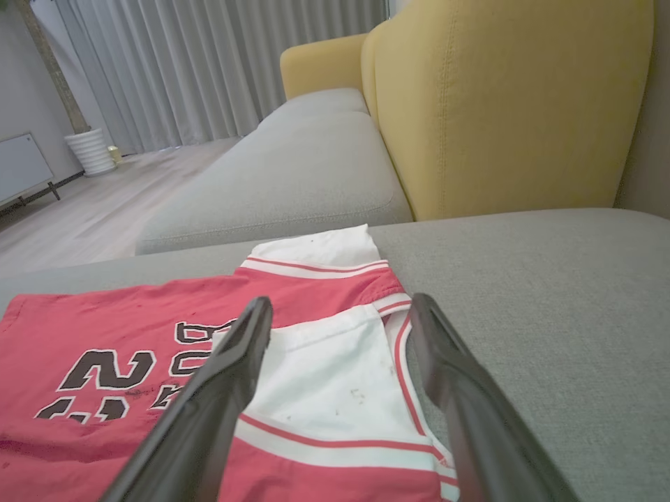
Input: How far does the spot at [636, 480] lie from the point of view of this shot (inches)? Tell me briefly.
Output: The spot at [636, 480] appears at a camera distance of 6.3in.
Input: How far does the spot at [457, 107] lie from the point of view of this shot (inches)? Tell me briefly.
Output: The spot at [457, 107] appears at a camera distance of 19.6in.
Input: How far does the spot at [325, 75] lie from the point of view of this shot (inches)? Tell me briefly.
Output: The spot at [325, 75] appears at a camera distance of 105.7in.
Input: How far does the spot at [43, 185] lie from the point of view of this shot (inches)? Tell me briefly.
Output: The spot at [43, 185] appears at a camera distance of 96.6in.
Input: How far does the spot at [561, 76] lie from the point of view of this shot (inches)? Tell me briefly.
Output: The spot at [561, 76] appears at a camera distance of 18.2in.
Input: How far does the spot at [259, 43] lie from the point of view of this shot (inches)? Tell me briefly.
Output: The spot at [259, 43] appears at a camera distance of 134.7in.
